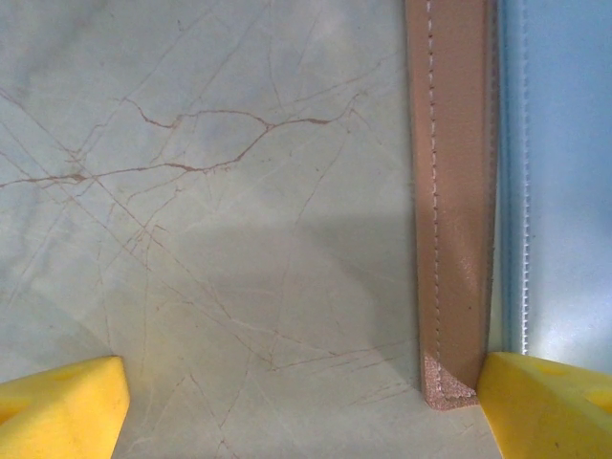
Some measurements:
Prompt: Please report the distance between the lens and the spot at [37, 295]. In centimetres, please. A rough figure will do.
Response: about 8 cm

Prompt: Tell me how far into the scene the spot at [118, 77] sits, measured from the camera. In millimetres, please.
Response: about 70 mm

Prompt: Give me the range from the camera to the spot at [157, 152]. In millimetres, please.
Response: about 75 mm

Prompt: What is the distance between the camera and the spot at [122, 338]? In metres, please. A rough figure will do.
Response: about 0.09 m

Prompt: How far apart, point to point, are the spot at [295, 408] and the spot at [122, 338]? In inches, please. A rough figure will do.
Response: about 2 in

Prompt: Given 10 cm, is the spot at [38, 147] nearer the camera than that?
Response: yes

